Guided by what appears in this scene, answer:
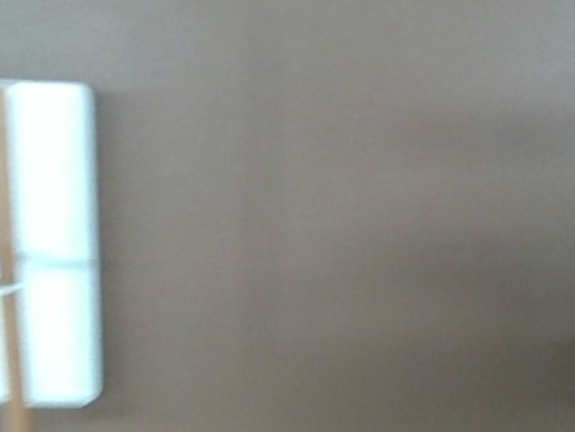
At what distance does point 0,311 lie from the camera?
43.4cm

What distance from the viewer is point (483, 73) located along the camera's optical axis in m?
0.510

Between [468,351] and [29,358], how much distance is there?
0.336 m

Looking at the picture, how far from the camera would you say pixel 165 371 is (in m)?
0.550

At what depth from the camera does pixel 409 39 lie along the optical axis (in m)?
0.506

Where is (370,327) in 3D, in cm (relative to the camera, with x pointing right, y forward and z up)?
(6.6, 54.5, -8.7)

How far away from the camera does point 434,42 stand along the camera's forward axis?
50.7 centimetres

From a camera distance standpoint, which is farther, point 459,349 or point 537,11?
point 459,349

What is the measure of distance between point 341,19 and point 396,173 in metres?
0.119

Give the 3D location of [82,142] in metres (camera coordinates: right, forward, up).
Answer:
(-0.144, 0.514, 0.052)

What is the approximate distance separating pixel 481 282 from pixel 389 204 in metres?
0.097

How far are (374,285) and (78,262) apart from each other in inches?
8.69

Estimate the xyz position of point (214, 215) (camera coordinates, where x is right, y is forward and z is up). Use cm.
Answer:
(-5.3, 52.8, 0.1)

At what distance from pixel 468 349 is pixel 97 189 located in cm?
30.9

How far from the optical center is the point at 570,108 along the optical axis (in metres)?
0.515

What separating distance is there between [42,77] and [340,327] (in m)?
0.283

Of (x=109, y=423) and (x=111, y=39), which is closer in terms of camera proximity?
(x=111, y=39)

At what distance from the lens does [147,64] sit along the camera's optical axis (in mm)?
509

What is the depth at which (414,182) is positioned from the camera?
0.525m

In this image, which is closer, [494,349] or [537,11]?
[537,11]

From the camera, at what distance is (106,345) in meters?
0.546
